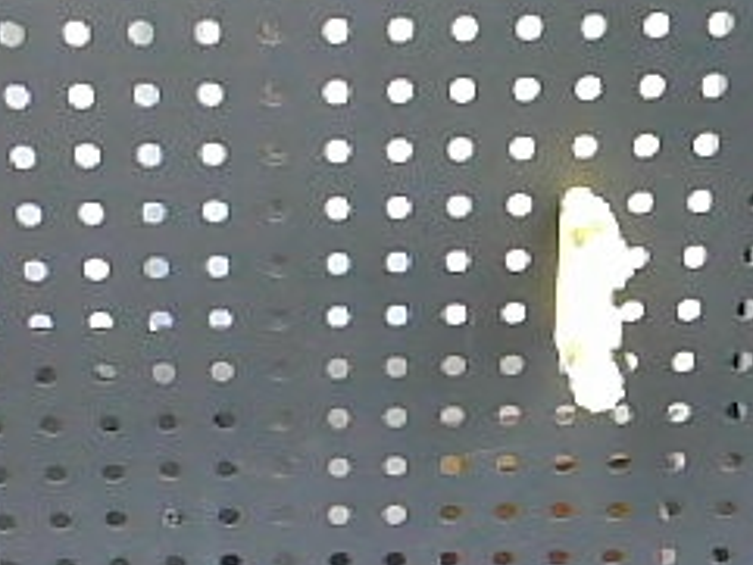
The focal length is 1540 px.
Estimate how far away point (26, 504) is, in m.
0.43
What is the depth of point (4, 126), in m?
0.38
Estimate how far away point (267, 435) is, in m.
0.43
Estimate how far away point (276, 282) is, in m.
0.41
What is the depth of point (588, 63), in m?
0.38
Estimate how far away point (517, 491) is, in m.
0.44
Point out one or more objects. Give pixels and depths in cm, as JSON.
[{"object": "black perforated pegboard panel", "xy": [76, 319], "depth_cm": 40.8}]
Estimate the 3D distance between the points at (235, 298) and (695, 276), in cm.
12.2
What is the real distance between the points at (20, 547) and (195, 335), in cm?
8.4
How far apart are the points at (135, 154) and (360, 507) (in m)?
0.12
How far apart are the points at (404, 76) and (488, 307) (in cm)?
6.8
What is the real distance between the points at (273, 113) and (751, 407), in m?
0.16
